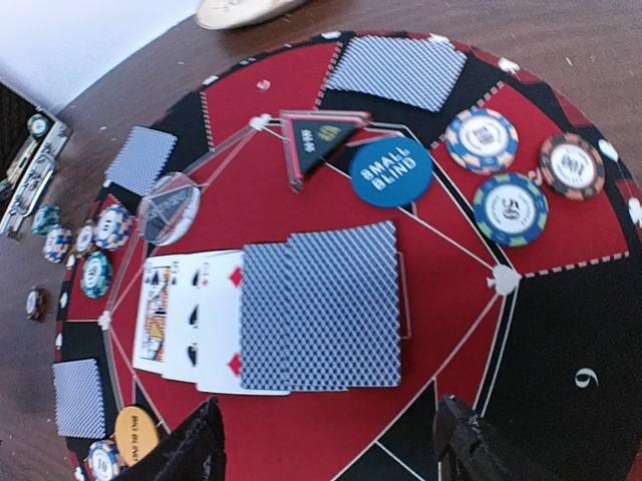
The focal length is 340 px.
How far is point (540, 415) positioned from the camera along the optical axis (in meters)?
0.123

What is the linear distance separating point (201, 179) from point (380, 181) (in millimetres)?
142

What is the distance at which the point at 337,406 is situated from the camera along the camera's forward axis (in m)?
0.158

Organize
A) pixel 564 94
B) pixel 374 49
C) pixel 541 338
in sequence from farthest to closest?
pixel 374 49 > pixel 564 94 > pixel 541 338

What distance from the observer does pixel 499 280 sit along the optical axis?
154 millimetres

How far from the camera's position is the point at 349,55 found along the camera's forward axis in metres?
0.246

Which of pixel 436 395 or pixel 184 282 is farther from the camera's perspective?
pixel 184 282

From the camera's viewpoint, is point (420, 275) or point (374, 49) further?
point (374, 49)

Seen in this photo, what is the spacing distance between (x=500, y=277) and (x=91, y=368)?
0.302 meters

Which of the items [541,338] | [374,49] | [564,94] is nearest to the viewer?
[541,338]

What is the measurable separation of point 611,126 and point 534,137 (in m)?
0.062

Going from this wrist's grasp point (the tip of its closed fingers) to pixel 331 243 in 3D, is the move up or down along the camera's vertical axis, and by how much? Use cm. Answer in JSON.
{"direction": "up", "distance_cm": 5.1}

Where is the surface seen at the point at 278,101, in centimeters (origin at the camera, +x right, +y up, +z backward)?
(-3.8, 10.7, -25.3)

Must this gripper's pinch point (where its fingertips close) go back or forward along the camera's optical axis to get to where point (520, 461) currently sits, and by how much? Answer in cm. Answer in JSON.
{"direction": "back", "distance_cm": 3.9}

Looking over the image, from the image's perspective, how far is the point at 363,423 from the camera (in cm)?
15.1

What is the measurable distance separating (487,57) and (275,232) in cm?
19.5

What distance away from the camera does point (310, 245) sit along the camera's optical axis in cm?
19.3

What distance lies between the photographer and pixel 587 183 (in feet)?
0.467

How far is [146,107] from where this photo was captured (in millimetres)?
339

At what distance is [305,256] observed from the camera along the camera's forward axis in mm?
192

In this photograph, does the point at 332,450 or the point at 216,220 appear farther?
the point at 216,220

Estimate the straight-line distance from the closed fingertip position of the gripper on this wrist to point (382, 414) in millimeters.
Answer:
71

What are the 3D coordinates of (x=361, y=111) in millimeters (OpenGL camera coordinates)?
(24, 86, -220)

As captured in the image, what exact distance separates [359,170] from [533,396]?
15.6cm

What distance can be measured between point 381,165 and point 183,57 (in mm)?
320

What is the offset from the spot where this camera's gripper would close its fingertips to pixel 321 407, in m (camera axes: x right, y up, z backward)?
(-0.004, -0.033, -0.069)

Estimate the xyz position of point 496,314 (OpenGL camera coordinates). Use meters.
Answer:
(0.083, -0.037, -0.149)
